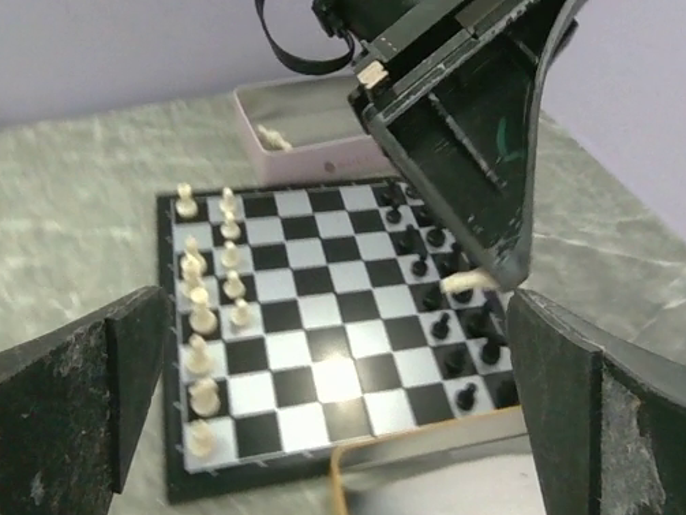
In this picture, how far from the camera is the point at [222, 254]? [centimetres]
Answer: approximately 51.4cm
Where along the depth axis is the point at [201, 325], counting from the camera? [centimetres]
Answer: approximately 46.0cm
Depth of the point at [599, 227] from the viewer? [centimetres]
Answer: approximately 61.1cm
